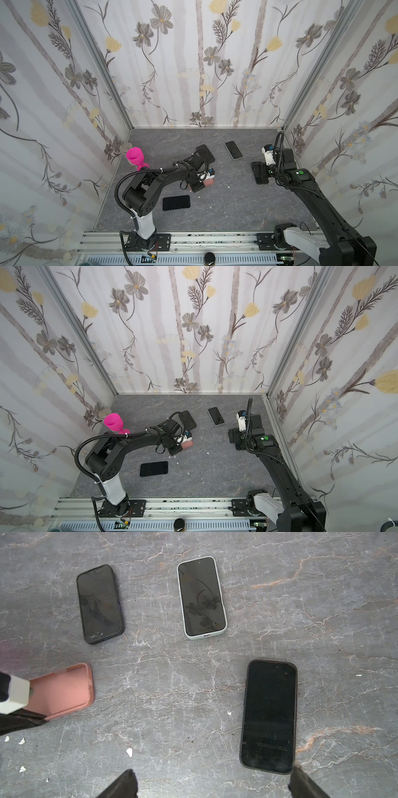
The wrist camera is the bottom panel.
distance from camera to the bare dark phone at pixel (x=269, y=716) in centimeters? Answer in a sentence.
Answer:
The bare dark phone at pixel (x=269, y=716) sits about 25.4cm away.
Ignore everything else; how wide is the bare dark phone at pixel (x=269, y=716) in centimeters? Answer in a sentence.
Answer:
That'd be about 7.4cm.
